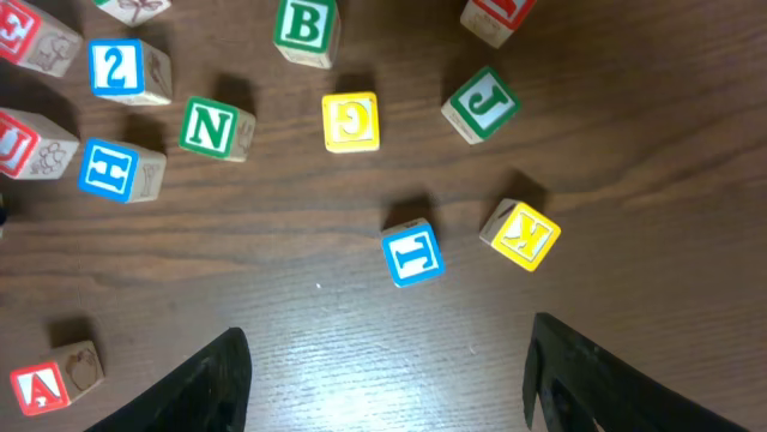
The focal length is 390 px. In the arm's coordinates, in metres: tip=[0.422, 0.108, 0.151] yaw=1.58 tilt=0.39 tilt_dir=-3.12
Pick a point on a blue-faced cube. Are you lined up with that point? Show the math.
Blue-faced cube: at (409, 240)
Spot straight below the gripper: (382, 258)
Offset right in the picture ≈ 0.015 m
Offset up in the picture ≈ 0.015 m
Picture right, in the arm's axes = (cos(yaw), sin(yaw)) = (cos(1.58), sin(1.58)) = (-0.009, 1.000)
Picture up, in the arm's axes = (-sin(yaw), cos(yaw)) = (-1.000, -0.009)
Move = offset right × picture right + offset up × picture up = 0.015 × (-0.009, 1.000) + 0.015 × (-1.000, -0.009) = (-0.015, 0.015) m
Target = tip + move = (0.422, 0.108) + (-0.015, 0.015) = (0.407, 0.123) m
Distance to move = √((-0.015)² + 0.015²) = 0.021 m
Lined up (within 0.02 m)? 0.021 ≥ 0.02, so no
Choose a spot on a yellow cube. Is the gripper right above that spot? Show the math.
Yellow cube: at (350, 108)
Spot straight below the gripper: (382, 258)
Offset right in the picture ≈ -0.017 m
Offset up in the picture ≈ 0.088 m
Picture right, in the arm's axes = (cos(yaw), sin(yaw)) = (cos(1.58), sin(1.58)) = (-0.009, 1.000)
Picture up, in the arm's axes = (-sin(yaw), cos(yaw)) = (-1.000, -0.009)
Move = offset right × picture right + offset up × picture up = -0.017 × (-0.009, 1.000) + 0.088 × (-1.000, -0.009) = (-0.088, -0.018) m
Target = tip + move = (0.422, 0.108) + (-0.088, -0.018) = (0.334, 0.090) m
Distance to move = √((-0.088)² + (-0.018)²) = 0.090 m
Lined up (within 0.02 m)? 0.090 ≥ 0.02, so no
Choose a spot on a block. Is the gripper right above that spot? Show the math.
Block: at (520, 233)
Spot straight below the gripper: (382, 258)
Offset right in the picture ≈ 0.078 m
Offset up in the picture ≈ 0.019 m
Picture right, in the arm's axes = (cos(yaw), sin(yaw)) = (cos(1.58), sin(1.58)) = (-0.009, 1.000)
Picture up, in the arm's axes = (-sin(yaw), cos(yaw)) = (-1.000, -0.009)
Move = offset right × picture right + offset up × picture up = 0.078 × (-0.009, 1.000) + 0.019 × (-1.000, -0.009) = (-0.020, 0.078) m
Target = tip + move = (0.422, 0.108) + (-0.020, 0.078) = (0.402, 0.186) m
Distance to move = √((-0.020)² + 0.078²) = 0.081 m
Lined up (within 0.02 m)? 0.081 ≥ 0.02, so no
